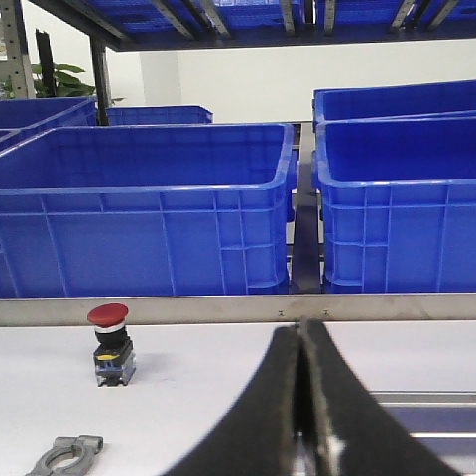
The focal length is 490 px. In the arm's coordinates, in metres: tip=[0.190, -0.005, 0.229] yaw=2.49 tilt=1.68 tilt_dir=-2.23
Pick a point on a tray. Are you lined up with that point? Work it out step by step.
Tray: at (473, 427)
Where the gripper would land, going straight down: below the picture
Offset right in the picture ~ 0.133 m
Offset up in the picture ~ 0.254 m
Picture right, in the arm's axes = (cos(yaw), sin(yaw)) = (cos(2.49), sin(2.49)) = (-0.795, 0.606)
Picture up, in the arm's axes = (-sin(yaw), cos(yaw)) = (-0.606, -0.795)
Move = offset right * picture right + offset up * picture up = 0.133 * (-0.795, 0.606) + 0.254 * (-0.606, -0.795) = (-0.260, -0.121) m
Goal = tip + move = (0.190, -0.005) + (-0.260, -0.121) = (-0.070, -0.126) m
Distance to move = sqrt((-0.260)**2 + (-0.121)**2) = 0.287 m
Lined up (within 0.02 m)? 0.287 >= 0.02, so no
